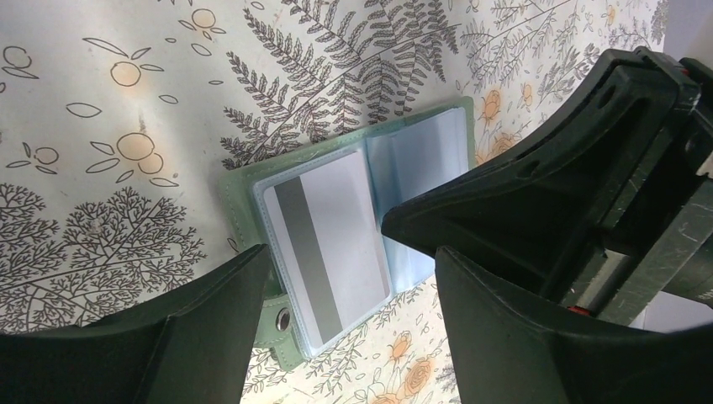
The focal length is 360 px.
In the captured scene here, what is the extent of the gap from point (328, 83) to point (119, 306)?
12.5 centimetres

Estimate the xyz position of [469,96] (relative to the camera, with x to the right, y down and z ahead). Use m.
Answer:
(0.070, -0.069, 0.228)

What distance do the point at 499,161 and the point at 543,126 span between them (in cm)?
2.2

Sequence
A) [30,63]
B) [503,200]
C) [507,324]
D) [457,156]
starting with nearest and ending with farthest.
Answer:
[507,324] < [30,63] < [503,200] < [457,156]

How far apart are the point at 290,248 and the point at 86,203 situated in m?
0.08

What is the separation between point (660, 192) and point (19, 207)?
0.668ft

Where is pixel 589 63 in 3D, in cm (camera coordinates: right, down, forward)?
(20.6, -12.7, 31.8)

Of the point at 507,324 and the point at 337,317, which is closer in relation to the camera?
the point at 507,324

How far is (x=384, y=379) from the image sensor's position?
0.24 meters

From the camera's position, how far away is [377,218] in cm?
19.1

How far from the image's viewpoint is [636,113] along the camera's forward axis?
106 millimetres

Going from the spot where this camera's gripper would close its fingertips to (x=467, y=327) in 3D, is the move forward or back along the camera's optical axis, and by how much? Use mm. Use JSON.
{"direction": "back", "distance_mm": 42}

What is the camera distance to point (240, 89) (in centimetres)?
14.3

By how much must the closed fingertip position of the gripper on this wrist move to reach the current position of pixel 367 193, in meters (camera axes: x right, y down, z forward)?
(0.007, -0.025, 0.033)

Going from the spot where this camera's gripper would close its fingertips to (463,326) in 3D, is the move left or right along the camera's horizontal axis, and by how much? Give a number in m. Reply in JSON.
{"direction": "right", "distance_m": 0.035}

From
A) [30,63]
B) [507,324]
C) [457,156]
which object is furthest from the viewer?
[457,156]

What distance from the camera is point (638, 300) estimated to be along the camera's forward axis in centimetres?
12.0

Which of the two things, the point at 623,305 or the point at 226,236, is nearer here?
the point at 623,305

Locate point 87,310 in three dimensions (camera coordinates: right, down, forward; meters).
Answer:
(-0.097, 0.037, 0.128)

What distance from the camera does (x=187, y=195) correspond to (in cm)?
14.0

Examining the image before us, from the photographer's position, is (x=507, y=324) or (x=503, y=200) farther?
(x=503, y=200)

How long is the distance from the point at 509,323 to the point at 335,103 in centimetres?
12.6

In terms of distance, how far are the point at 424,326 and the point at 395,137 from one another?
0.14 m

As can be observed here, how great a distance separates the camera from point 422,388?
268 millimetres

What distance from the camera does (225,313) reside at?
0.10 metres

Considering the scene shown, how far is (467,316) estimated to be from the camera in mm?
107

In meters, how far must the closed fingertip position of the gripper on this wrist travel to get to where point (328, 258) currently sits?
0.03
